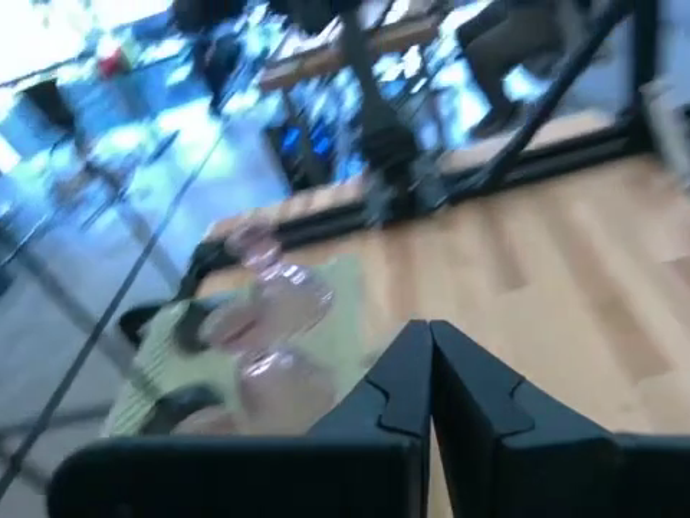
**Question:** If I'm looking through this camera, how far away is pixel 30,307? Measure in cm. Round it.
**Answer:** Pixel 30,307 has a depth from the camera of 342 centimeters.

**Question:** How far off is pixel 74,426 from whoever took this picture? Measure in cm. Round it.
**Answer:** Pixel 74,426 is at a depth of 216 centimeters.

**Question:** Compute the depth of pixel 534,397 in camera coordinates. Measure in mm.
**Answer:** The distance from the camera to pixel 534,397 is 66 millimeters.

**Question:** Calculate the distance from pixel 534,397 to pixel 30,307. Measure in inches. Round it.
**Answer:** Measured in 3D, the distance from pixel 534,397 to pixel 30,307 is 158 inches.

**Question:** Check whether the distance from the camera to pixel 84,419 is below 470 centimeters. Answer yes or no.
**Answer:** Yes

